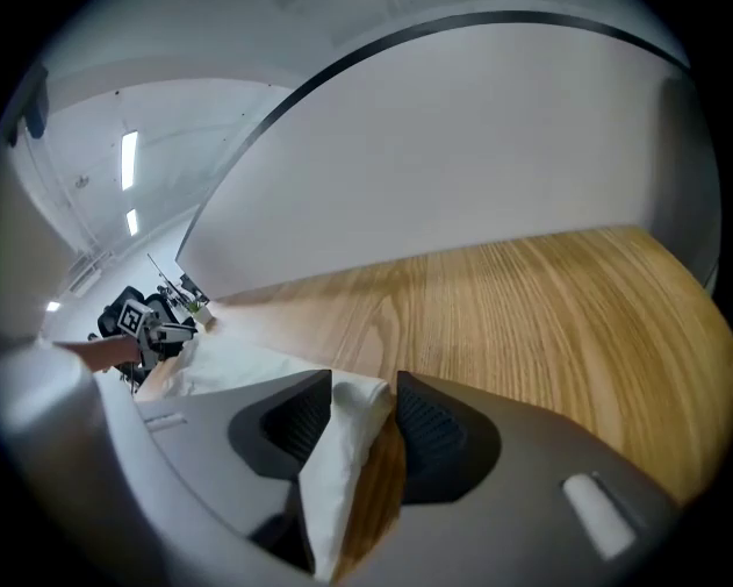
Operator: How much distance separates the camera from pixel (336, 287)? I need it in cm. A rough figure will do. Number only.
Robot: 25
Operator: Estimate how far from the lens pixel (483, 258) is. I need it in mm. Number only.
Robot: 168
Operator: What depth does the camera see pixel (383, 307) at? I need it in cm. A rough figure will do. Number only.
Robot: 18
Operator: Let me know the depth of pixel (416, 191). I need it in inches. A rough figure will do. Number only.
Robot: 7
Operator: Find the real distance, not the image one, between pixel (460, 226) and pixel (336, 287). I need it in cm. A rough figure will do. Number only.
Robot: 18
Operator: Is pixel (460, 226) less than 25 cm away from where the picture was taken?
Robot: yes
